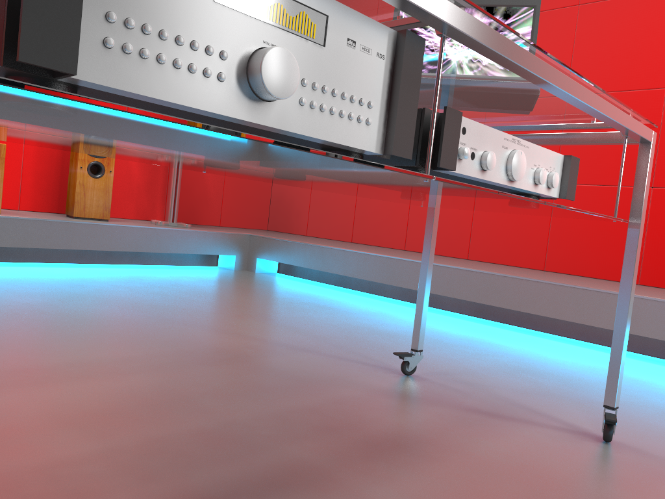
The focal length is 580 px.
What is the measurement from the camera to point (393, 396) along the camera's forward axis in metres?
1.41

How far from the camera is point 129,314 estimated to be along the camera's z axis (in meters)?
2.05

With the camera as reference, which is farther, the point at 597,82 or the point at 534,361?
the point at 597,82

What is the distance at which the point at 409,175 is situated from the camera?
66 centimetres

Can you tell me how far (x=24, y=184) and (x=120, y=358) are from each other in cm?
261

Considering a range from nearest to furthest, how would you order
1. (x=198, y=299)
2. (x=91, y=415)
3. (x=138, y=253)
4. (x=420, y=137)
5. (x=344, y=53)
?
(x=344, y=53)
(x=420, y=137)
(x=91, y=415)
(x=198, y=299)
(x=138, y=253)

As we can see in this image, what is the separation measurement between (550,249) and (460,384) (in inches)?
76.2

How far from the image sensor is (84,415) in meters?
1.08

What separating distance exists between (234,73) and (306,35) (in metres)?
0.10

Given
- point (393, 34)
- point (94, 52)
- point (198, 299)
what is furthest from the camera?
point (198, 299)

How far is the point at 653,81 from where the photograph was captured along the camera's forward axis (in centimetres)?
294

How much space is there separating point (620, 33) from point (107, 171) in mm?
2963

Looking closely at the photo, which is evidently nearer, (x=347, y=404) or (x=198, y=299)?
(x=347, y=404)

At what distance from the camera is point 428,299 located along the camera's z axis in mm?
1619

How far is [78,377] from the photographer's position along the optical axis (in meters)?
1.29

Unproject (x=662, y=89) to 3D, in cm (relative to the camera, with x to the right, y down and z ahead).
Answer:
(166, -81, 291)

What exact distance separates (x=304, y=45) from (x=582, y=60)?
310 cm

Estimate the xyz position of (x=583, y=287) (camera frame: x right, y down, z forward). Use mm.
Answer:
(1027, 155, 2357)

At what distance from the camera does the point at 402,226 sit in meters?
4.01

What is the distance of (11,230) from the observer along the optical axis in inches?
112

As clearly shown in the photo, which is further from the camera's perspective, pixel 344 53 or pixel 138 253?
pixel 138 253

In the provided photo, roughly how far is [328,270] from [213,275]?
2.25 feet

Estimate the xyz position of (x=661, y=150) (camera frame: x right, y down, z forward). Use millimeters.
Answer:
(1656, -499, 2900)
